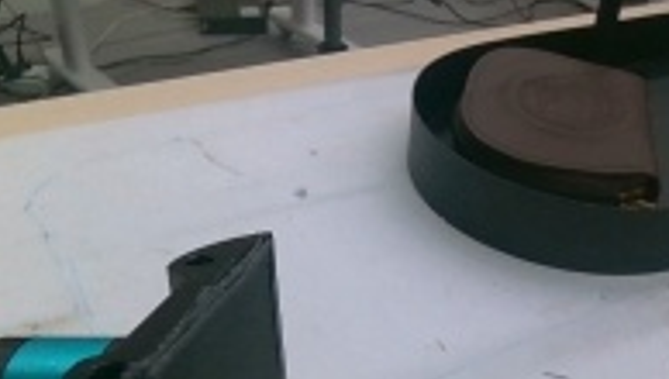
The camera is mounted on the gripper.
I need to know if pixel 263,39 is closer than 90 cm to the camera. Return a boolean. false
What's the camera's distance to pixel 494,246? 28.0 cm
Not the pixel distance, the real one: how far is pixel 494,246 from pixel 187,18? 207.3 cm
